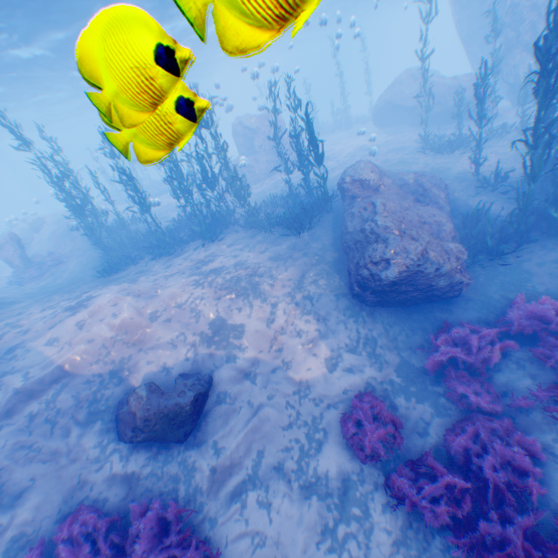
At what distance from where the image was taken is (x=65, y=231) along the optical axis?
19.6 metres

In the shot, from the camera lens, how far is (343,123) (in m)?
34.5

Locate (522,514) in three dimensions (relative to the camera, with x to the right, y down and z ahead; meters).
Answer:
(4.28, 4.14, 4.90)

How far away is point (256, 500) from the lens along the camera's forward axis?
19.0 feet

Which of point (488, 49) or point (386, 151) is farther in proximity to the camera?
point (488, 49)

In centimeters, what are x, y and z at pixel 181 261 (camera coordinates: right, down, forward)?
(-457, -84, 1311)

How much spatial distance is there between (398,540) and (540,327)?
18.6 feet

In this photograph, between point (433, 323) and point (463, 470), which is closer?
point (463, 470)

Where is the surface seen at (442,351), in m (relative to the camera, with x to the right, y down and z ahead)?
(4.23, 1.88, 7.21)

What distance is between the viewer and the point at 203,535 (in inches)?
219

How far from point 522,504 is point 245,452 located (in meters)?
5.35

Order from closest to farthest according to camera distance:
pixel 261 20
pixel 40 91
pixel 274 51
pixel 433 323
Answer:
pixel 261 20 → pixel 433 323 → pixel 40 91 → pixel 274 51

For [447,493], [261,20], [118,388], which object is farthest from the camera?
[118,388]

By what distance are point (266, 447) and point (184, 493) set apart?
6.47 feet

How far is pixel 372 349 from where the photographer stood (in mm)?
8016

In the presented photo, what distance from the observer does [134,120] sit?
4.44 feet

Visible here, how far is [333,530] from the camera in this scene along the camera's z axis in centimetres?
528

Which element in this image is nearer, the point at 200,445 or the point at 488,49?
the point at 200,445

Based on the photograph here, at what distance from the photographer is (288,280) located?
973 cm

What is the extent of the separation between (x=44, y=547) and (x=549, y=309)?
11917 millimetres

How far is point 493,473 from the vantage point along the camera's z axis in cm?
514

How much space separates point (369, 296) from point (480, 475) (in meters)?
4.73

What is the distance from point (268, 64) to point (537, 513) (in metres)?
83.8
